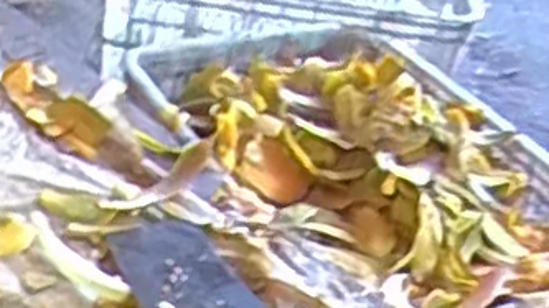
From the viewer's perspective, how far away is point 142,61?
3.510 ft

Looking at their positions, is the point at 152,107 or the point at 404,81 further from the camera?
the point at 404,81

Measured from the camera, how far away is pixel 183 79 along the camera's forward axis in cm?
113.5

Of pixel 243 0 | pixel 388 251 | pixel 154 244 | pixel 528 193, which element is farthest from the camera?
pixel 243 0

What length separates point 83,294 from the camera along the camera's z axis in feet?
2.288

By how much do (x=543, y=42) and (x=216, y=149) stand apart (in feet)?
3.797

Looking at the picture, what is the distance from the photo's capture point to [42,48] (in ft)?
3.353

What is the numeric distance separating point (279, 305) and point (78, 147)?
264 mm

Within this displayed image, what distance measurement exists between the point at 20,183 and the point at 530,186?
0.517 meters

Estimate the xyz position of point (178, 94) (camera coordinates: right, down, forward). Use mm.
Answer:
(-112, -70, 1108)

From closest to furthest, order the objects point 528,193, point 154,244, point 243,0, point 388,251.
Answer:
1. point 154,244
2. point 388,251
3. point 528,193
4. point 243,0

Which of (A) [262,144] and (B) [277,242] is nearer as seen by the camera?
(B) [277,242]

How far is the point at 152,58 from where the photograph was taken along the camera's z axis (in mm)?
1080

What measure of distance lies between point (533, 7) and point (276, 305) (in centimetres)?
144.0

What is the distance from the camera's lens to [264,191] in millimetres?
930

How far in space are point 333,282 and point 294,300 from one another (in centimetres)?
5.9

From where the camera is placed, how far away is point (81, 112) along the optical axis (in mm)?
892

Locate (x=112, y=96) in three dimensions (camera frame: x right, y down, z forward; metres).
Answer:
(-0.160, -0.058, 0.933)

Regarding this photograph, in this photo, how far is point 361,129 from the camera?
3.240 feet

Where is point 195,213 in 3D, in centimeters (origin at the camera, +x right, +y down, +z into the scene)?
(-6.7, 5.1, 80.5)

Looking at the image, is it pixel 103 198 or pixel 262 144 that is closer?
pixel 103 198

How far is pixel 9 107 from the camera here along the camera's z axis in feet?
2.919

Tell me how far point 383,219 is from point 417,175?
57 mm
